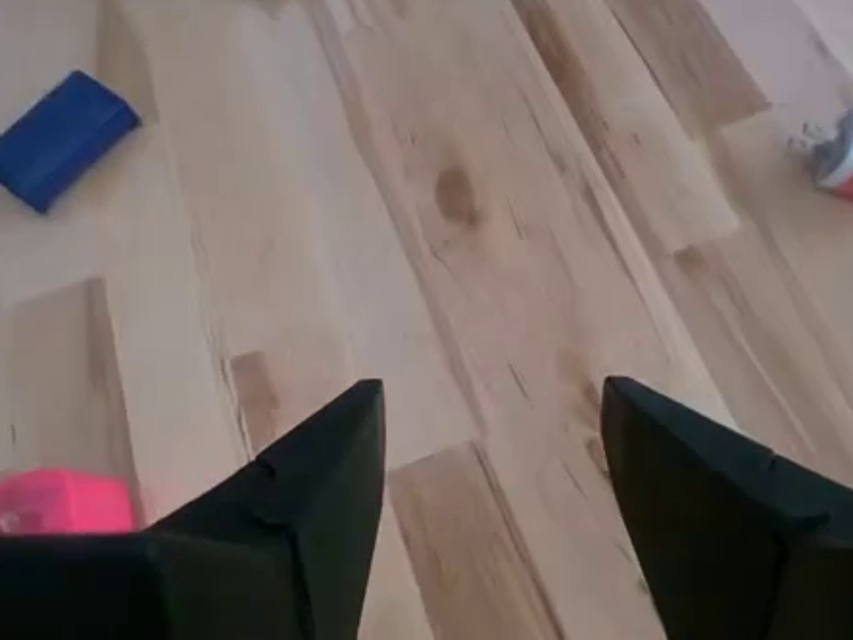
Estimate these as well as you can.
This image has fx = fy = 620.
Q1. Which way should you move, and how far in each direction, so you point directly at the blue block seen at [81, 118]?
A1. Left by 17.6 cm and up by 3.2 cm

Q2. How far does the arm still need to advance before the fingertips are even with the blue block seen at [81, 118]?
A2. 19.2 cm

